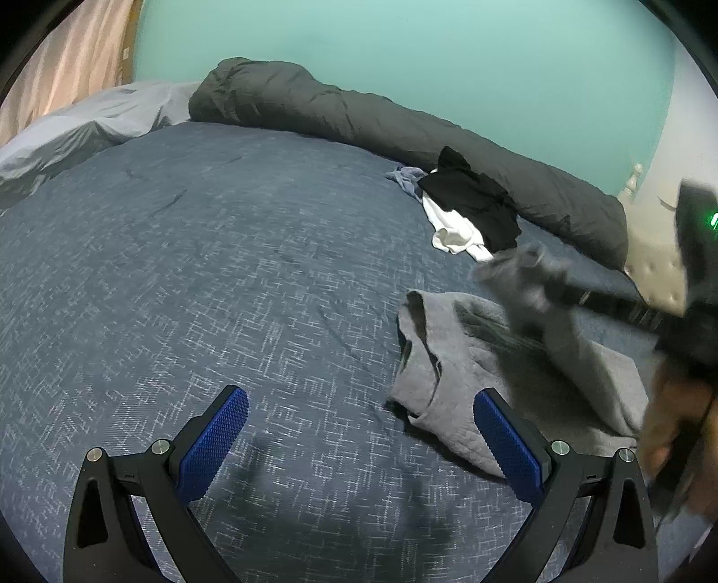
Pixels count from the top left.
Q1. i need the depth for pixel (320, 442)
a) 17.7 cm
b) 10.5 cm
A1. a

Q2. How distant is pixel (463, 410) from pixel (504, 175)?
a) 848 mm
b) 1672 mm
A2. a

